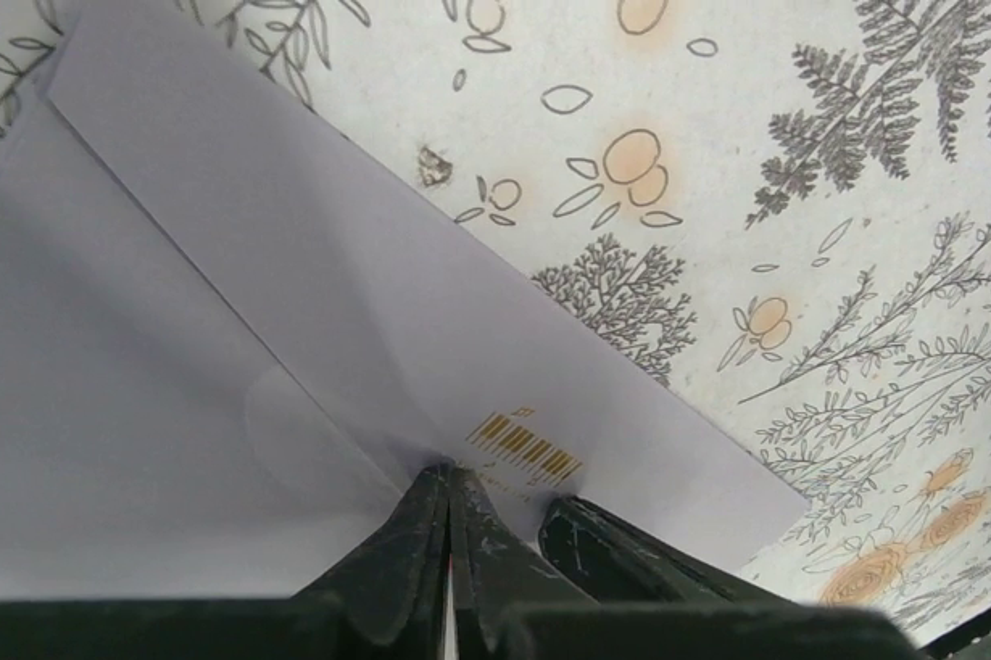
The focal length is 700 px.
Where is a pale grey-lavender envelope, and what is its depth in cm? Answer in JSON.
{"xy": [414, 334], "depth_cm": 12.8}
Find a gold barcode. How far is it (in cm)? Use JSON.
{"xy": [500, 435], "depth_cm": 15.0}
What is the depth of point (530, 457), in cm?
15.8
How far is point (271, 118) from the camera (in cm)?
9.9
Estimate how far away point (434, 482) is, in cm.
13.0
